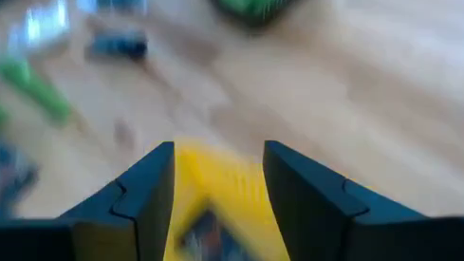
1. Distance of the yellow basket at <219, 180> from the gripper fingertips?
Distance is 146 mm.
